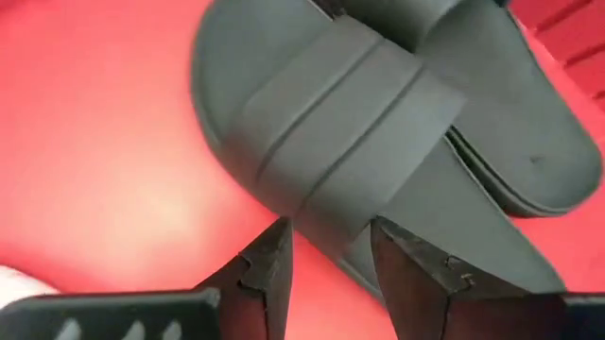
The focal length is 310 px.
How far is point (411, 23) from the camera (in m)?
0.137
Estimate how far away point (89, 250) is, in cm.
13.3
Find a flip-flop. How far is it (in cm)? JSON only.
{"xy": [526, 147], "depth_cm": 19.2}
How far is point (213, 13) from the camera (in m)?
0.159
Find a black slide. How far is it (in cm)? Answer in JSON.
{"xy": [328, 111], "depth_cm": 12.1}
